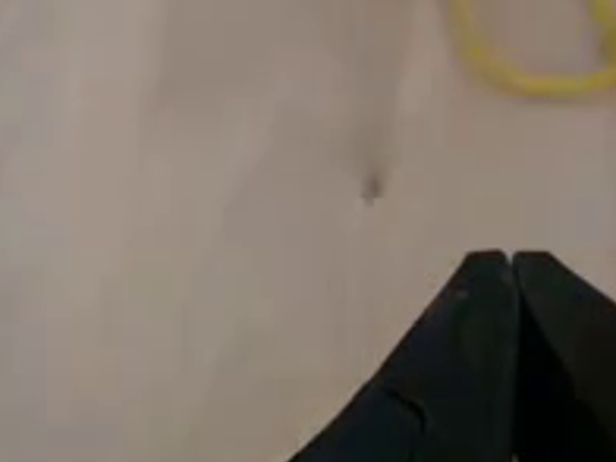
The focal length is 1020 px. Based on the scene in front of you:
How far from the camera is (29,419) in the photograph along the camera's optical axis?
19.2 centimetres

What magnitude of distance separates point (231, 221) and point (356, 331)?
32 mm

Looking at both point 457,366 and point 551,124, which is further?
point 551,124

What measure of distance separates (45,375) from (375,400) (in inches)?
5.19

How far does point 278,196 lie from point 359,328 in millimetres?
30

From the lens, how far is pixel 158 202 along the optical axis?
19.8 cm

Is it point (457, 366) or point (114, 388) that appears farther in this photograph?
point (114, 388)

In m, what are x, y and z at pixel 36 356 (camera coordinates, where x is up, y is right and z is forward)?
(-0.022, -0.049, 0.193)

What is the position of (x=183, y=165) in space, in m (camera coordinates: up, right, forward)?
(0.013, -0.024, 0.200)

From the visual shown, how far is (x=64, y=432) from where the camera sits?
0.192 metres

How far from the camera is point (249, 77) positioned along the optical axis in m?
0.203

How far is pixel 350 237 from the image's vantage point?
0.200m

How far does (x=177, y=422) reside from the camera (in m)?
0.193

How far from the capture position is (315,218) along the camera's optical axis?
0.200m

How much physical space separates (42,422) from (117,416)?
0.013m

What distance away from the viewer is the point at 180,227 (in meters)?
0.198

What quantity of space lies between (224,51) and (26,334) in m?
0.065

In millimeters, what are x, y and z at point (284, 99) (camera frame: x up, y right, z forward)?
(27, -4, 203)

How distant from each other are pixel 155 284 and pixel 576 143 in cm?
8.8

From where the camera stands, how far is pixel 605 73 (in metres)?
0.206
